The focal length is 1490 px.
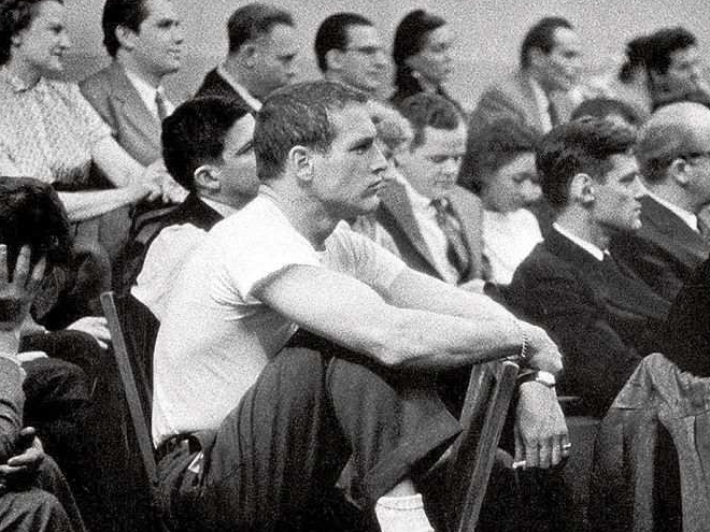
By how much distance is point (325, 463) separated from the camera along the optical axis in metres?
2.59

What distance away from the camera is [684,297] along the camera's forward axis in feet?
9.34

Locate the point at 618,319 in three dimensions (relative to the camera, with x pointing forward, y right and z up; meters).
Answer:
(3.45, 0.61, -0.13)

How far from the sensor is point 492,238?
4.65 m

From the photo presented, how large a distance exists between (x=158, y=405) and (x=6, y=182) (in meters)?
0.50

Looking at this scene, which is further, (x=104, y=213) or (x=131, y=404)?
(x=104, y=213)

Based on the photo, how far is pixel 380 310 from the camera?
2.54m

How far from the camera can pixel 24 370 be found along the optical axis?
2.81 meters

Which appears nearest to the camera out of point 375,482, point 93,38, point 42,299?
point 375,482

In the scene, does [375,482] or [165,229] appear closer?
[375,482]

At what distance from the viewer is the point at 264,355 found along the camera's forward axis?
2.77 meters

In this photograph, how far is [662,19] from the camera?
16.5 feet

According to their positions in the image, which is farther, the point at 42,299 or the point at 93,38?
the point at 93,38

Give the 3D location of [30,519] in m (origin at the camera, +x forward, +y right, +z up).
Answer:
(2.60, -0.56, -0.44)

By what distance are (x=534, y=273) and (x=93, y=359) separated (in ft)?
3.33

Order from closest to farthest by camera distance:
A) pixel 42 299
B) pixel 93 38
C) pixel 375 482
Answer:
pixel 375 482 < pixel 42 299 < pixel 93 38

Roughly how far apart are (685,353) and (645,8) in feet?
7.83

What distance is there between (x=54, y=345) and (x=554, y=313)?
111 centimetres

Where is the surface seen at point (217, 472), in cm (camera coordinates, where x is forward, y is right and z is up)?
(263, -24, -36)

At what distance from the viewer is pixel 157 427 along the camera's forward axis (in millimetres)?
2831

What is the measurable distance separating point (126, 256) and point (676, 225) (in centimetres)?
138

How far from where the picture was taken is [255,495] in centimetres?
262

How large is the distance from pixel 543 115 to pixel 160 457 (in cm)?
318
